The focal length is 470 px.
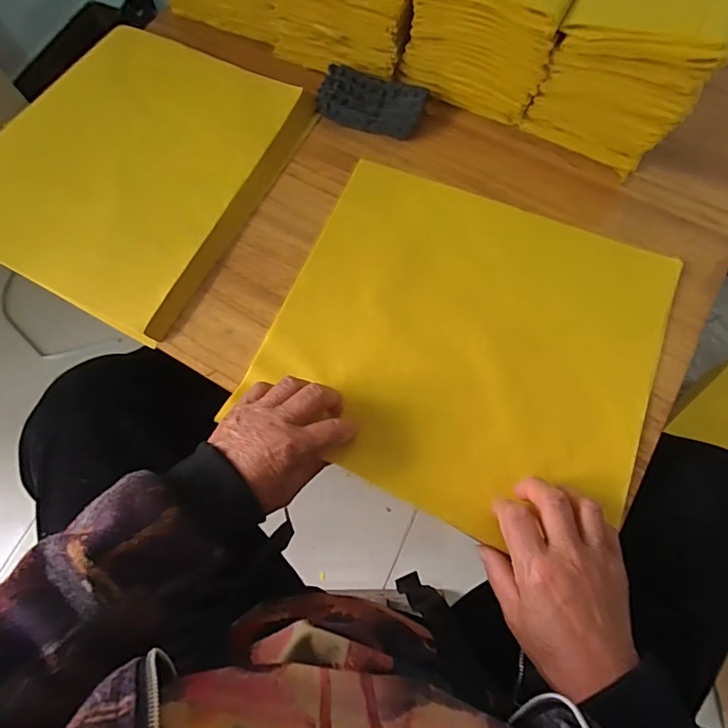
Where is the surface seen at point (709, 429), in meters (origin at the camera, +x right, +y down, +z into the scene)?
(0.528, 0.100, 0.725)

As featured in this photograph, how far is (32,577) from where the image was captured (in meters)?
0.26

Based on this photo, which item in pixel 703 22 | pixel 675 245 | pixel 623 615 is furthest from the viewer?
pixel 675 245

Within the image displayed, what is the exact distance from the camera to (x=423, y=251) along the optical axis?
0.44 m

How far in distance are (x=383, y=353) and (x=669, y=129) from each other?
1.053 ft

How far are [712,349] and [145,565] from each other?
3.229 feet

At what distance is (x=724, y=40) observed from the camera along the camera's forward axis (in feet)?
1.13

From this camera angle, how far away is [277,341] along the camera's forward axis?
42.0cm

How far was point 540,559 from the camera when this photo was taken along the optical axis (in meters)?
0.30

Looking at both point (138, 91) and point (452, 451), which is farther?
point (138, 91)

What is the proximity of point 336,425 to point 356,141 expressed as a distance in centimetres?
31.0

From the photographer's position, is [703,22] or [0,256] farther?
[0,256]

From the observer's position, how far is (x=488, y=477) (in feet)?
1.22

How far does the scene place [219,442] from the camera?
340 millimetres

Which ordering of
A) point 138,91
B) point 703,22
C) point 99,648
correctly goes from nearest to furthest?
point 99,648, point 703,22, point 138,91

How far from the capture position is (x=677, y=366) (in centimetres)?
40.2

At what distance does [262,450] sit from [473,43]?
0.40 metres

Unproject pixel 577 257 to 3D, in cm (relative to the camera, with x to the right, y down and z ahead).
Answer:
(19.4, -9.7, 43.2)

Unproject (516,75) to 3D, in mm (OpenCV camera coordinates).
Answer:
(140, -266, 436)

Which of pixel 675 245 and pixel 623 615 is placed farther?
pixel 675 245

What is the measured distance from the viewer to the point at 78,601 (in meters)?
0.26

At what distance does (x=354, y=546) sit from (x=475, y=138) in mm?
631

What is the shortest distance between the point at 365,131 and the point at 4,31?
37.74 inches
